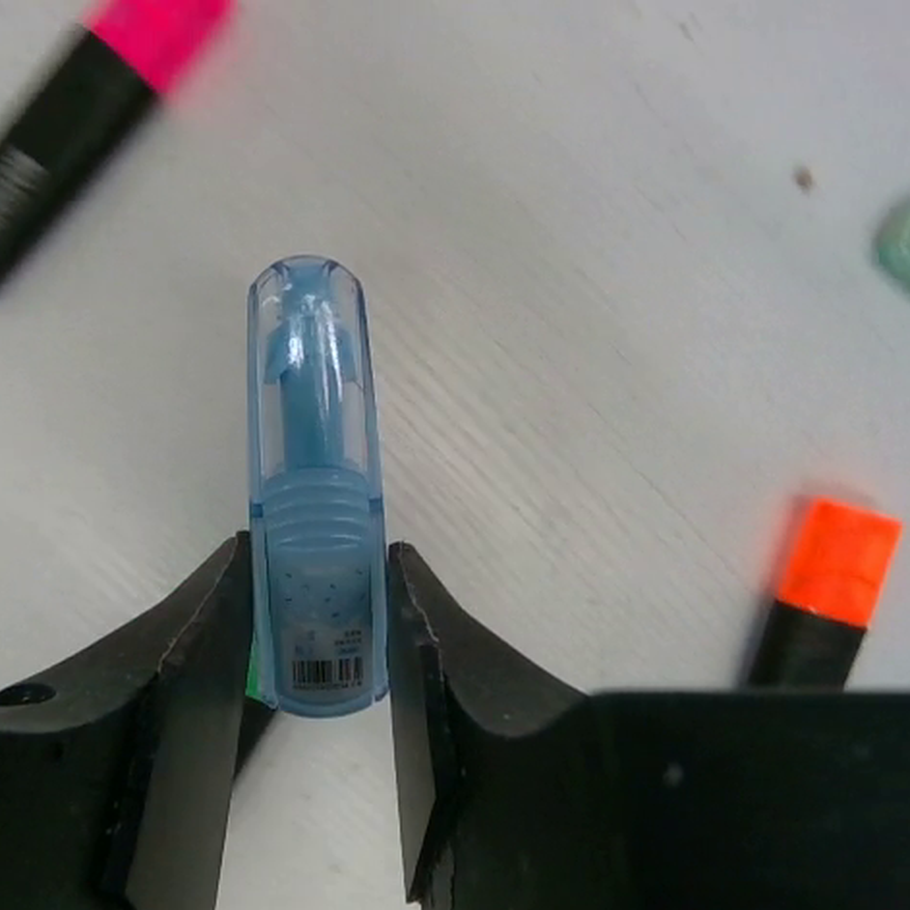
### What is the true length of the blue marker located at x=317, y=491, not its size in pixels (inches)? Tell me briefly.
Best guess, 3.3 inches.

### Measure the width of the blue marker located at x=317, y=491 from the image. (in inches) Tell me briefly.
The blue marker located at x=317, y=491: about 0.9 inches.

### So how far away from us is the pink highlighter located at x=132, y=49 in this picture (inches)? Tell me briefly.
The depth is 7.6 inches.

